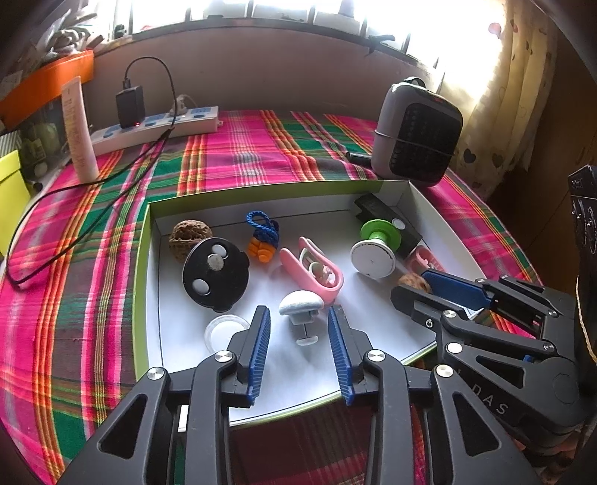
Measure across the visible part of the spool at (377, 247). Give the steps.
True size ≈ 4.4 cm
Edges: (365, 275), (390, 222)
Size in the image = √((390 - 365)² + (275 - 222)²) = 59 px
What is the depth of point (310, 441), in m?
0.094
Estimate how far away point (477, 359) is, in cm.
6.4
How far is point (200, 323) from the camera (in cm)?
12.7
